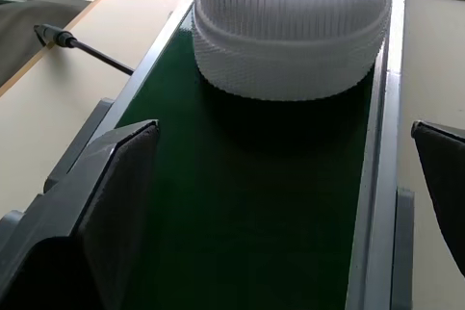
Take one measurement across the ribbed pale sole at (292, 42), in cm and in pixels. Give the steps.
True size: about 6.3 cm
Edges: (193, 39), (380, 46)
Size in the image = sqrt((380 - 193)^2 + (46 - 39)^2) = 187 px
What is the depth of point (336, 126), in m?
0.132
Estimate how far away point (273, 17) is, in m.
0.110
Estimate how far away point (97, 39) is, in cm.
24.0
